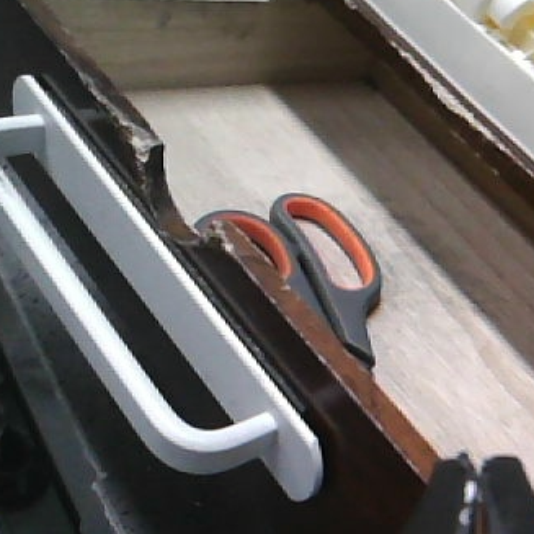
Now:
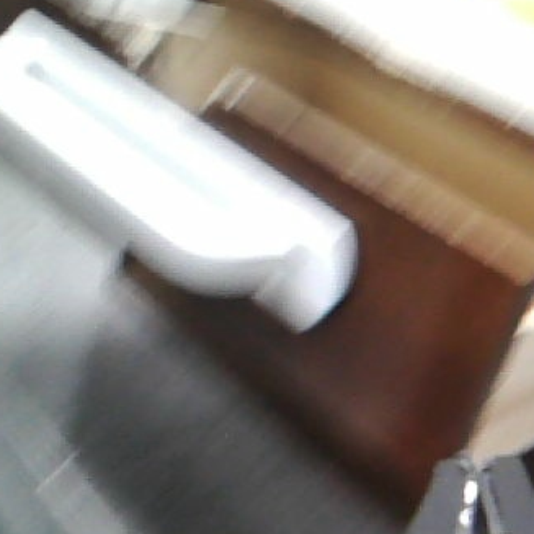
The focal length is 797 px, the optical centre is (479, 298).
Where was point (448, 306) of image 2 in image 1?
out of view
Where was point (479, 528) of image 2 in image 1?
on the gripper
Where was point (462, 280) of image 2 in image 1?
out of view
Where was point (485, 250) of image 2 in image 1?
hidden
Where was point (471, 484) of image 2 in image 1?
on the gripper
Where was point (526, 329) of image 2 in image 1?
out of view
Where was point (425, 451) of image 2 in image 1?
out of view
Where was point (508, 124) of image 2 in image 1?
out of view
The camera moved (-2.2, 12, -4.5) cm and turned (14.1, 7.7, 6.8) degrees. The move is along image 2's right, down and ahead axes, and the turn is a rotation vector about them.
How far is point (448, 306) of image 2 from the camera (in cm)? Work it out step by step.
Match in image 1: out of view, so can't triangulate
Depth: about 23.1 cm
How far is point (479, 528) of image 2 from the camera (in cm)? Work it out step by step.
Match in image 1: it moves with the camera, so can't triangulate
Depth: about 9.3 cm
